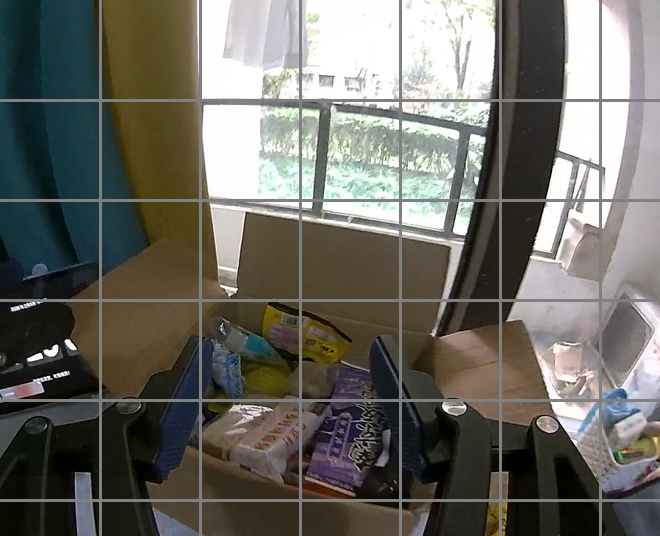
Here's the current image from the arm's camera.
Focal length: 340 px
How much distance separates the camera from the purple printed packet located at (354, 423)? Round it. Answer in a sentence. The purple printed packet located at (354, 423) appears at a camera distance of 32 centimeters.
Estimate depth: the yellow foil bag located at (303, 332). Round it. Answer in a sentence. Relative to the camera, the yellow foil bag located at (303, 332) sits at a depth of 39 centimeters.
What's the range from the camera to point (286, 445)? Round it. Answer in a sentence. The range from the camera to point (286, 445) is 25 centimeters.
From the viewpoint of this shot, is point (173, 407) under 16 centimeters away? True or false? true
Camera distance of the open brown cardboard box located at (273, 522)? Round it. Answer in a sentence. The photo places the open brown cardboard box located at (273, 522) at a depth of 21 centimeters.
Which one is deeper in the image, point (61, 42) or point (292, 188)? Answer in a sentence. Looking at point (292, 188) and point (61, 42), the one further back is point (292, 188).
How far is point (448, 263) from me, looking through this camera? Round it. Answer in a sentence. From where the picture was taken, point (448, 263) is about 38 centimeters away.
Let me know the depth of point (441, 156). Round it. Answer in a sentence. The range from the camera to point (441, 156) is 158 centimeters.
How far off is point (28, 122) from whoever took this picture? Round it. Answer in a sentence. The distance between the camera and point (28, 122) comes out to 24 centimeters.
